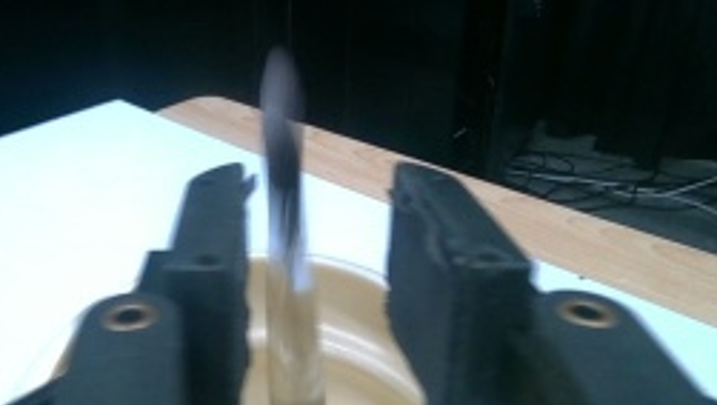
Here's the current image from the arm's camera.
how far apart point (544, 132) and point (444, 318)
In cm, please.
About 212 centimeters, straight-line.
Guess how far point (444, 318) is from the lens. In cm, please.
The depth is 8 centimeters.
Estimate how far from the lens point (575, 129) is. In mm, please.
I'd say 2066 millimeters.
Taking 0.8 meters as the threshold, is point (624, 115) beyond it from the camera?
yes
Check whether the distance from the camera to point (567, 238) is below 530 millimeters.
yes
